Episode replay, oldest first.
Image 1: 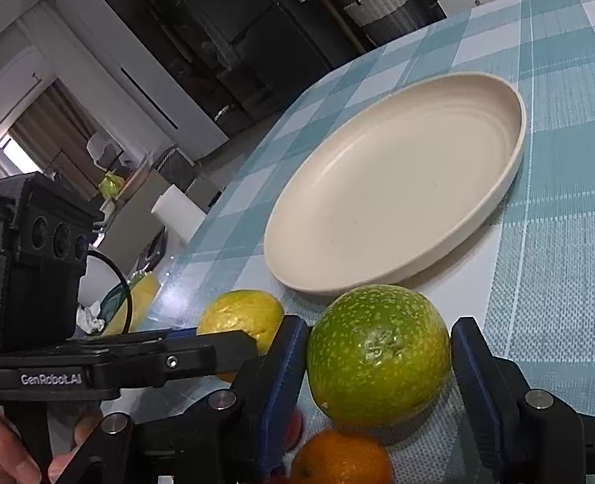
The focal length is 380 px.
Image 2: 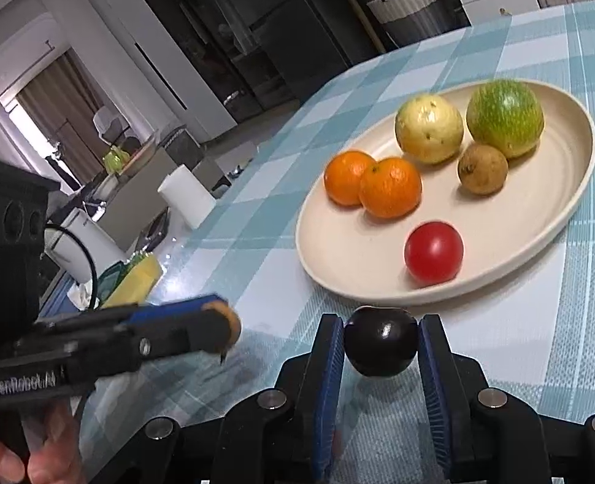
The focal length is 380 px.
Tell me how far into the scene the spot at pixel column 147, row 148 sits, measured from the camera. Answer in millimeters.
1295 millimetres
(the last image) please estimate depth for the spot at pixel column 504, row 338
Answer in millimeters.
137 millimetres
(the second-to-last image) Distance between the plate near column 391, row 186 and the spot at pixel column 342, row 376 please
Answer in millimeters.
174 millimetres
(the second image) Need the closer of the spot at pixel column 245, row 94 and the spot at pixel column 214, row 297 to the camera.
The spot at pixel column 214, row 297
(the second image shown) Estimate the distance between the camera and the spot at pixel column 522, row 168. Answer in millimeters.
190 millimetres
